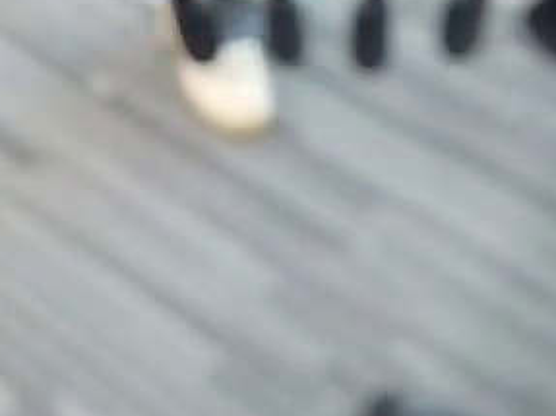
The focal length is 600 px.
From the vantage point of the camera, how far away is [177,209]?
0.71 metres

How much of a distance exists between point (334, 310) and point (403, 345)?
0.08 m

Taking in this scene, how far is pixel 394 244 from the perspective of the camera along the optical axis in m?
0.68

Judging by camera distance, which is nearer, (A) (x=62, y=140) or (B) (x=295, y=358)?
(B) (x=295, y=358)

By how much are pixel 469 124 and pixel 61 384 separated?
0.56m

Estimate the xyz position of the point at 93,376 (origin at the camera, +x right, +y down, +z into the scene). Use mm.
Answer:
(-181, 169, 614)

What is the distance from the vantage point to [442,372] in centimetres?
60.2

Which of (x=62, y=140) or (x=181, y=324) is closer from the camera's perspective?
(x=181, y=324)

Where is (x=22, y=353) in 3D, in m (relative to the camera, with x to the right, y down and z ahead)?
(-0.254, 0.147, 0.628)

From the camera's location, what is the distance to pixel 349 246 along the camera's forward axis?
0.68 metres

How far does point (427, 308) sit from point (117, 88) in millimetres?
469

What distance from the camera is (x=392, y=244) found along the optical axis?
2.222 feet

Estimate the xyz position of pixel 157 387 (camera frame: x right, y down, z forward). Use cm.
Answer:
(-11.8, 18.0, 60.5)

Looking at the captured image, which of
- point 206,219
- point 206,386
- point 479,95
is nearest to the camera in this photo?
point 206,386

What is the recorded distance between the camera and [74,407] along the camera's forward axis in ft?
1.97

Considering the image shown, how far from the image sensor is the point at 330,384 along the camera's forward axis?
23.65 inches

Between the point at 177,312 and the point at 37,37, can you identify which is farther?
the point at 37,37

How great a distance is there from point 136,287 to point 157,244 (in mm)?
53

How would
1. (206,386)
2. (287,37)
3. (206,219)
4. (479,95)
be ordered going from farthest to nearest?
(479,95) → (206,219) → (206,386) → (287,37)

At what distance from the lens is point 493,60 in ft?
2.67

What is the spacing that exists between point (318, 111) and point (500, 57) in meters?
0.27

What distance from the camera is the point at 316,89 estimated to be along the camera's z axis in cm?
79.2

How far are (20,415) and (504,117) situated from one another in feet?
2.12
